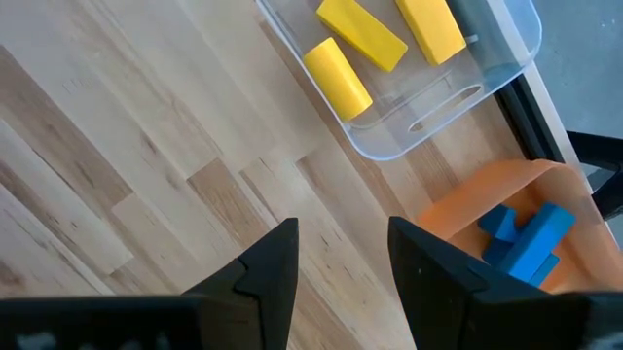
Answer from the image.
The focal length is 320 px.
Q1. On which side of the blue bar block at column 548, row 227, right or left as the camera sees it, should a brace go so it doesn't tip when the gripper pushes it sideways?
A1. right

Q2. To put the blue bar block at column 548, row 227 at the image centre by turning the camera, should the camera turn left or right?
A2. right

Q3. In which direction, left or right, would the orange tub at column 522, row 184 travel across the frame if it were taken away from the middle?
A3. right

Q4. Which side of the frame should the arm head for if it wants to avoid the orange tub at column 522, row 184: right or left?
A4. left

